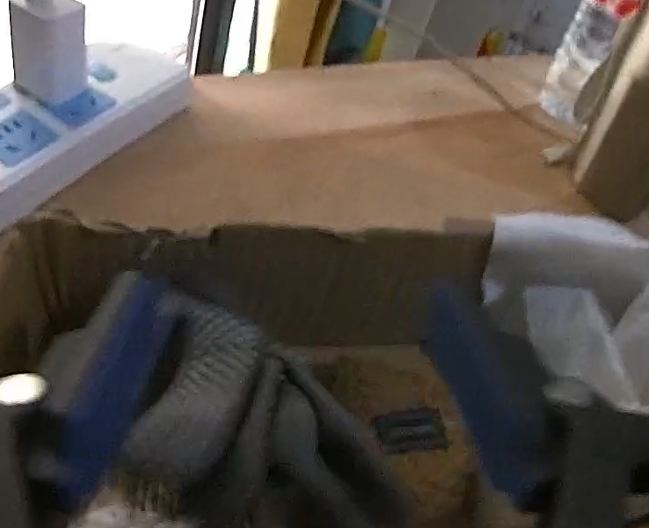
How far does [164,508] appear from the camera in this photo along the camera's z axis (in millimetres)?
125

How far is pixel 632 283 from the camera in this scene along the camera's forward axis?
0.642 feet

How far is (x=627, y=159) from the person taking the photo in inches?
12.44

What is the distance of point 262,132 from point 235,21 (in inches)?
40.76

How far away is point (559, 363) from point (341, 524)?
0.367 feet

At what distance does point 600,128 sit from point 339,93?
0.188 m

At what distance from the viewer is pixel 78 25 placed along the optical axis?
23.0 centimetres

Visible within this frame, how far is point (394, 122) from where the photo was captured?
361mm

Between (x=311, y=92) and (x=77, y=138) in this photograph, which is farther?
(x=311, y=92)

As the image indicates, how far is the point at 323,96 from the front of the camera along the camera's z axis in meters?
0.362

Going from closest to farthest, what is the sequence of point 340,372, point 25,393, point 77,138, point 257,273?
1. point 25,393
2. point 257,273
3. point 340,372
4. point 77,138

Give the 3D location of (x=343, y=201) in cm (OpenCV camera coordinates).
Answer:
(1.1, -3.5, 30.0)

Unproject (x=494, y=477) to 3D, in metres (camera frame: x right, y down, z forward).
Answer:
(0.027, 0.035, 0.079)

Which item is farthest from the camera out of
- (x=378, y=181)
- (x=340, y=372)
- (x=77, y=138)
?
(x=378, y=181)

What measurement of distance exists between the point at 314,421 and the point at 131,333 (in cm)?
8.1

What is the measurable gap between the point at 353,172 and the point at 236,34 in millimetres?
1078

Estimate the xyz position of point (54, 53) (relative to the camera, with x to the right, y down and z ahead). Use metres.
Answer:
(-0.134, -0.100, 0.227)

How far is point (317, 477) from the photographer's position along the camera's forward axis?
14.4 cm

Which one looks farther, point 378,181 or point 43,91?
point 378,181

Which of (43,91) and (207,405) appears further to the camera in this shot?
(43,91)

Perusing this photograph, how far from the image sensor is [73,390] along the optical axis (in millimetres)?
74

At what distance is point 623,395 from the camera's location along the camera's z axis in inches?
7.25

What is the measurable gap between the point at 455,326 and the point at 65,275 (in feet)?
0.439
